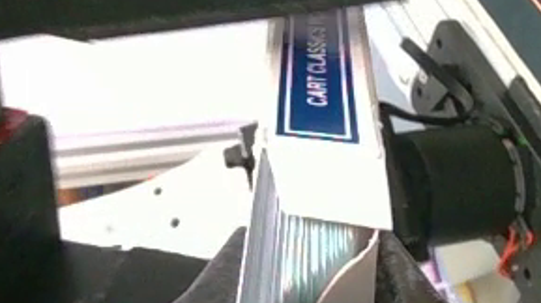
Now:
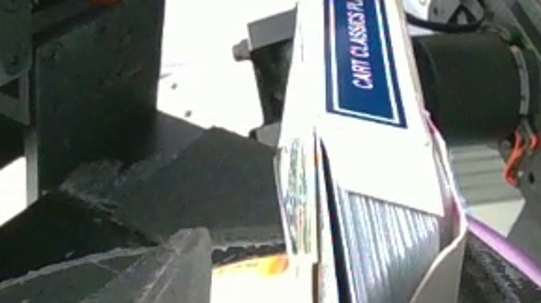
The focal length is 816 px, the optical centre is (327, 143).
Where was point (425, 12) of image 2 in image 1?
[409, 94]
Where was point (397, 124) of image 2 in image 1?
moved
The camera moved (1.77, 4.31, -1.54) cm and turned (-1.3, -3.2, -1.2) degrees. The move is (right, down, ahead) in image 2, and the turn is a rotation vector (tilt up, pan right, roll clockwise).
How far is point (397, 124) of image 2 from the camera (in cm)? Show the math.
Match in image 1: it moved, so can't triangulate
Estimated depth: about 12.2 cm
